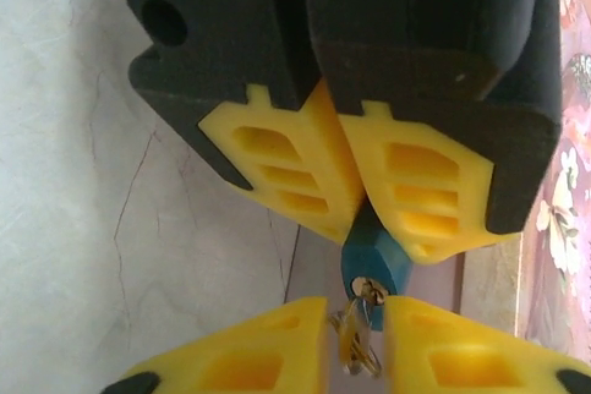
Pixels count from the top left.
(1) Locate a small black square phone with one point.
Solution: Not in this picture.
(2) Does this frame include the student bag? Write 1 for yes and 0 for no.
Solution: 0
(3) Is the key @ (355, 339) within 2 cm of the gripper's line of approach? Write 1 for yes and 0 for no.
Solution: 1
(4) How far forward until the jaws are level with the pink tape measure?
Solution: No pink tape measure in this image.
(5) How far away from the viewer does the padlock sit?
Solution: 9.6 cm.
